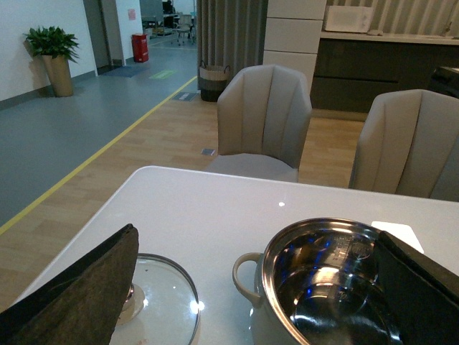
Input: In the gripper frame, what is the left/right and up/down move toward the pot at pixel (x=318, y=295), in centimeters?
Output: 12.8 cm right, 30.5 cm down
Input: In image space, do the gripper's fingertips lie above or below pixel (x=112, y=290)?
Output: above
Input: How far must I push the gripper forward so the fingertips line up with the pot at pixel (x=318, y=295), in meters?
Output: 0.210 m
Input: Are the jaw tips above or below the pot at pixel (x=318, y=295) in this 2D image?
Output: above
